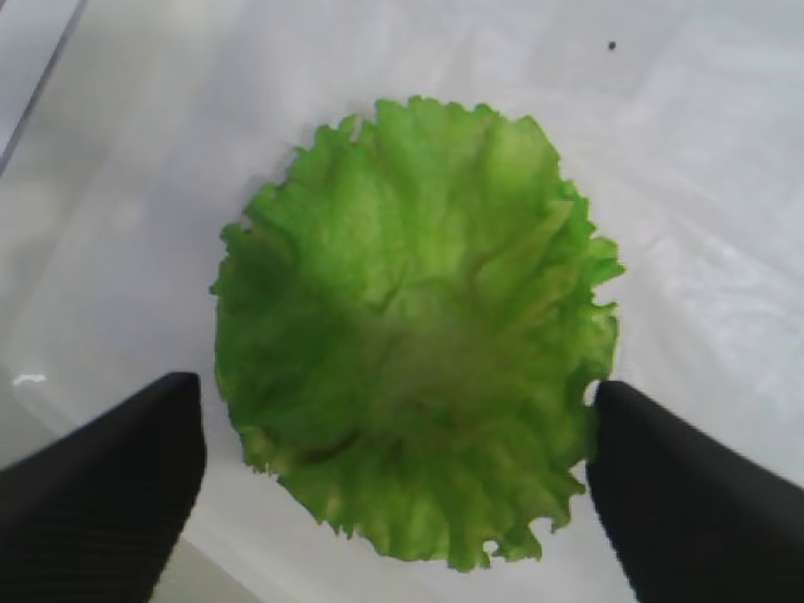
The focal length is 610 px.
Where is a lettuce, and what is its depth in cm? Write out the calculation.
Pixel: (415, 336)
Edges: (372, 543), (452, 103)
Apparent size = sqrt((452 - 372)^2 + (543 - 103)^2) = 447 px
Actual size: about 11.5 cm
Depth = focal length * actual size / apparent size = 610 * 11.5 / 447 = 15.7 cm
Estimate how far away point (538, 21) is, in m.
0.166
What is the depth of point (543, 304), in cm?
15.0
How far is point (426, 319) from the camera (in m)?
0.160
